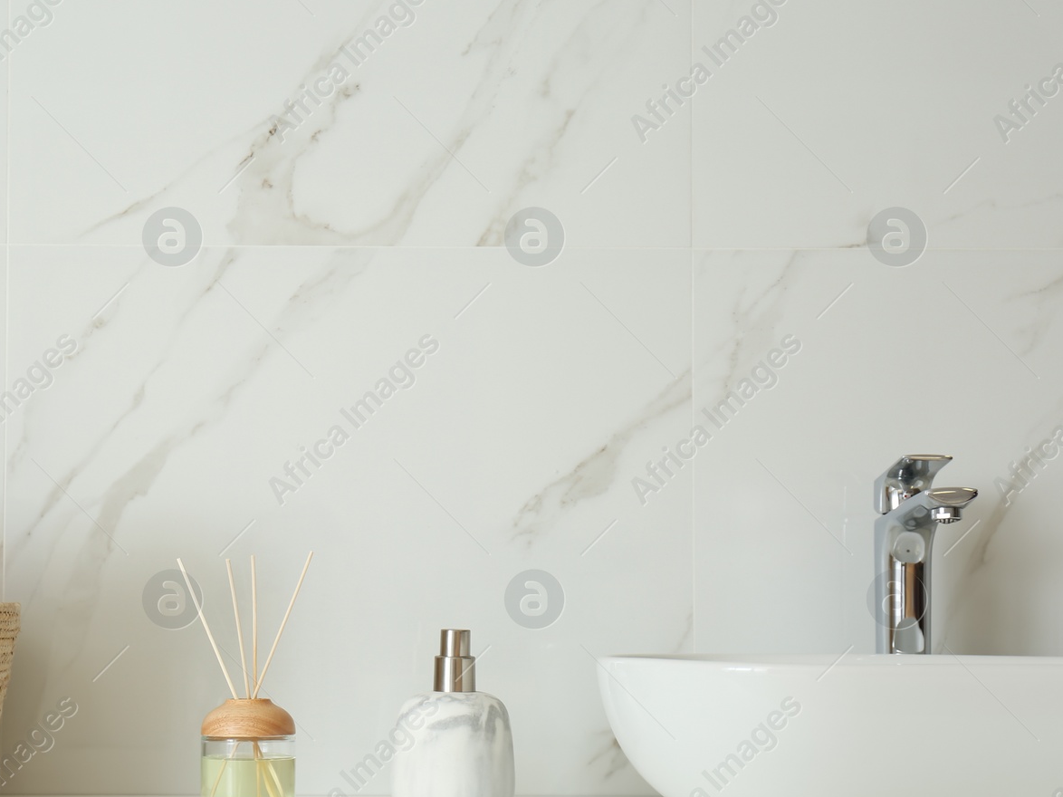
Q1. depth from camera for the wooden diffuser cap
A rough figure will do. Answer in a sentence.
A1. I'd estimate 1.2 m.

Q2. What is the distance between the reed diffuser seen at x=247, y=720 and the reed stick seen at x=283, y=624, measured point to point? A rough figure will do. Tell me briefly.
A2. About 0.1 m, straight-line.

Q3. From this vantage point, how far off is the reed diffuser? A rough figure will do. Tell me briefly.
A3. About 1.2 m.

Q4. Report the depth value at the soap dispenser. A rough figure will do. Tell me briefly.
A4. About 1.2 m from the camera.

